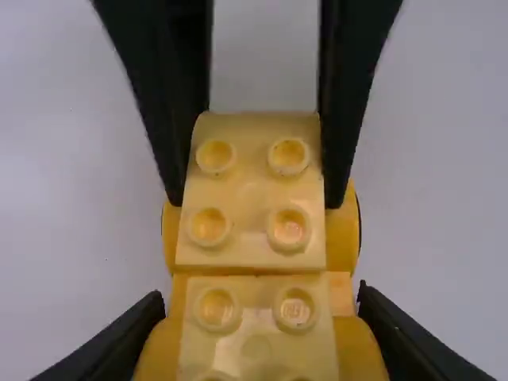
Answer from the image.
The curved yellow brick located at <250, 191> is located 4.2 centimeters from the end effector's fingertips.
